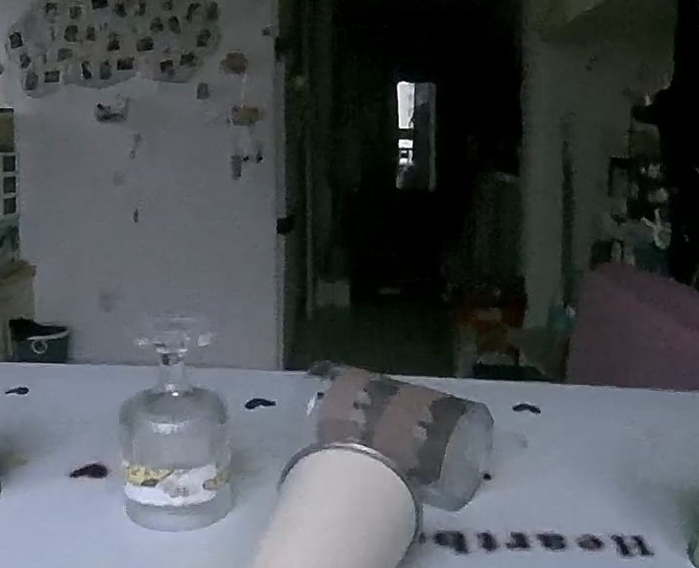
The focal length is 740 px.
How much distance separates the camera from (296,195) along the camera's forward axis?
3.366 m

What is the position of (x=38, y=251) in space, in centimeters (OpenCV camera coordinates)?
(-131.3, -17.4, 296.7)

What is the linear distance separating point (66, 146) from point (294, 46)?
3.574 feet

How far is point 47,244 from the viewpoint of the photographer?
9.724ft

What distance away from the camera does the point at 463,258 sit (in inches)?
163.92

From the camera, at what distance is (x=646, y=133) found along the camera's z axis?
6.302ft

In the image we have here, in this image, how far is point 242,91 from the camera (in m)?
2.871

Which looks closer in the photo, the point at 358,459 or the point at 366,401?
the point at 358,459

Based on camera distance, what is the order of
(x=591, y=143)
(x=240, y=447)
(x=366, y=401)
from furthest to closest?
(x=591, y=143), (x=240, y=447), (x=366, y=401)

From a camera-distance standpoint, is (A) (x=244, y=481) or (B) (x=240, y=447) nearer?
(A) (x=244, y=481)

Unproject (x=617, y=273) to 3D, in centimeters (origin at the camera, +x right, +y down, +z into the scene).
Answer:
(57.5, -4.1, 151.5)

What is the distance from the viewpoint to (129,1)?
2.824 meters

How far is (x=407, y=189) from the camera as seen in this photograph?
4.450 metres

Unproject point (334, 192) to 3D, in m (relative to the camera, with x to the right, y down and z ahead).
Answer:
(-0.083, -0.546, 4.373)

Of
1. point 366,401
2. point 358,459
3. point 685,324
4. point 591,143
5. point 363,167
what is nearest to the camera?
point 358,459

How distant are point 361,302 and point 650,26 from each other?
2677 millimetres

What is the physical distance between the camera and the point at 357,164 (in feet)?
14.504

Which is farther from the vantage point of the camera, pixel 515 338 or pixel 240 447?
pixel 515 338

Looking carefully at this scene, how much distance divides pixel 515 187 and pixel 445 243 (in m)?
1.041

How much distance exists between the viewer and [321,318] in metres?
4.028

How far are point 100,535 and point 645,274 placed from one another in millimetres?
1321

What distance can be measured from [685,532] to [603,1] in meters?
1.835

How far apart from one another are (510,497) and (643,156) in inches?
66.97
